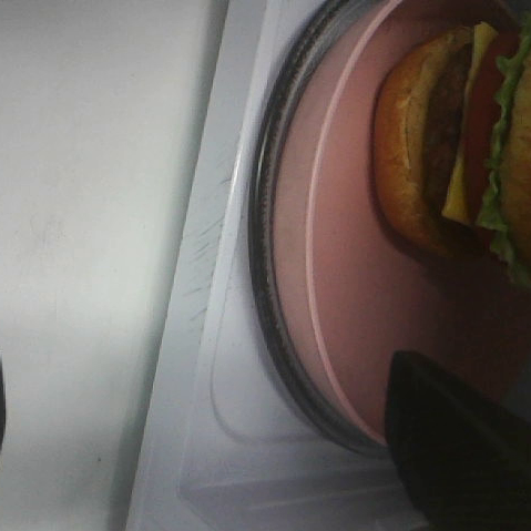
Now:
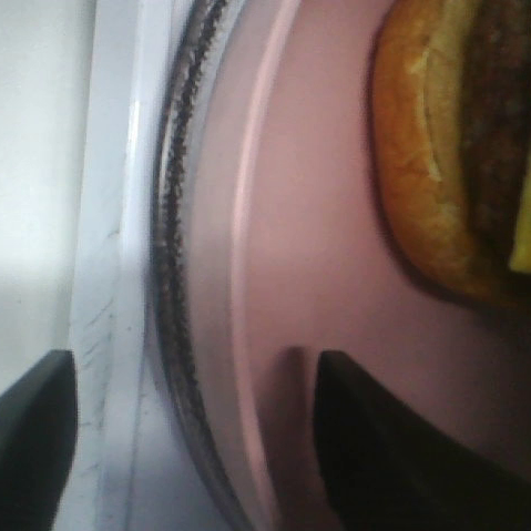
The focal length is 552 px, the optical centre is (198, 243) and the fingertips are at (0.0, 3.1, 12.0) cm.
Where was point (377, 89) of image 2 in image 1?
[378, 115]
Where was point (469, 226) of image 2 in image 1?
[423, 196]
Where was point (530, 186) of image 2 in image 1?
[456, 172]
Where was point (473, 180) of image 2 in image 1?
[427, 169]
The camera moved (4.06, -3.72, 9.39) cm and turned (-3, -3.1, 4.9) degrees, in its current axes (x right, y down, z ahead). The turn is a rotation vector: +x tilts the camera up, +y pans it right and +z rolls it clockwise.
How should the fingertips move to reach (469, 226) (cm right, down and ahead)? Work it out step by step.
Same point in image 1: (423, 196)
Lens distortion: small
Without the rotation = (423, 196) rotated by (3, 3.1, -4.9) degrees = (454, 144)
Parallax in y = 144 - 226 = -82 px
Pixels from centre = 144 - 243 = -99 px
Depth = (focal length * move down - pixels from centre * move ahead) / parallax = (552 * (-3.72) - (-99) * 9.39) / (-82) = (-2053.44 - (-929.61)) / (-82) = -1123.83 / (-82) = 13.7 cm
Right of the camera = (x - centre x) * depth / focal length = (469 - 198) * 13.7 / 552 = 6.7 cm
Down from the camera = (y - centre y) * depth / focal length = (226 - 243) * 13.7 / 552 = -0.4 cm
From the fingertips = (right, down, depth) - fingertips = (6.7, -0.4, 13.7) - (0.0, 3.1, 12.0) = (6.7, -3.5, 1.7) cm
Between the fingers? no
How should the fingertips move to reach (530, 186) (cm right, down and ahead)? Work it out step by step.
Same point in image 1: (456, 172)
Lens distortion: small
Without the rotation = (456, 172) rotated by (3, 3.1, -4.9) degrees = (487, 116)
Parallax in y = 116 - 186 = -70 px
Pixels from centre = 116 - 243 = -127 px
Depth = (focal length * move down - pixels from centre * move ahead) / parallax = (552 * (-3.72) - (-127) * 9.39) / (-70) = (-2053.44 - (-1192.53)) / (-70) = -860.91 / (-70) = 12.3 cm
Right of the camera = (x - centre x) * depth / focal length = (530 - 198) * 12.3 / 552 = 7.4 cm
Down from the camera = (y - centre y) * depth / focal length = (186 - 243) * 12.3 / 552 = -1.3 cm
From the fingertips = (right, down, depth) - fingertips = (7.4, -1.3, 12.3) - (0.0, 3.1, 12.0) = (7.4, -4.4, 0.3) cm
Between the fingers? no
